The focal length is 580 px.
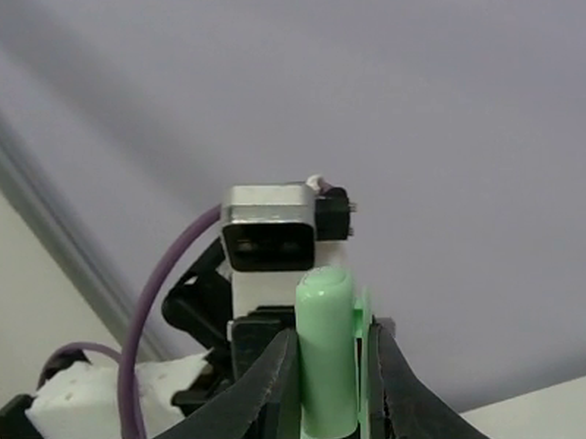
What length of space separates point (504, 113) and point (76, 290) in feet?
2.246

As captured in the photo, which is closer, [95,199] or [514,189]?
[514,189]

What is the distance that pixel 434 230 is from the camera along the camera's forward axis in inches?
25.55

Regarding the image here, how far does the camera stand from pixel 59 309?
978 mm

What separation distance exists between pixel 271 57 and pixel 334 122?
0.092 meters

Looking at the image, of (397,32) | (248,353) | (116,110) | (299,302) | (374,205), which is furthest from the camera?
(116,110)

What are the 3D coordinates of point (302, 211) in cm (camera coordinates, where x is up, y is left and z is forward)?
(0.3, -0.5, 25.9)

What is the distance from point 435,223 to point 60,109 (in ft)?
1.501

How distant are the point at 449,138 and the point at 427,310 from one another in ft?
0.705

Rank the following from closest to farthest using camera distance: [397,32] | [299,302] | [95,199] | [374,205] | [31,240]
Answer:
[299,302]
[397,32]
[374,205]
[95,199]
[31,240]

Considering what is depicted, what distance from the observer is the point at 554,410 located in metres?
0.615

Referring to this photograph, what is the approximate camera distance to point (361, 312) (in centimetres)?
13.5

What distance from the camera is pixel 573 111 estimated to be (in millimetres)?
561

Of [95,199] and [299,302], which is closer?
[299,302]

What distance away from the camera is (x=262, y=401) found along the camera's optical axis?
94mm

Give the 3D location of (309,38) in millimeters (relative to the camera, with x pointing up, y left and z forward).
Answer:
(182, -19, 602)

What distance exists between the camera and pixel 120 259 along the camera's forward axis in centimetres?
78.8

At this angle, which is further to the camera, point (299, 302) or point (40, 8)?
point (40, 8)

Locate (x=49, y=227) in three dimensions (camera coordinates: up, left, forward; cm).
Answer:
(-1.3, 32.4, 81.3)

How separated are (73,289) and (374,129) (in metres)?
0.576

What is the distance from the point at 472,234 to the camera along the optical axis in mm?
638

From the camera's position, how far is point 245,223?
26.3 cm
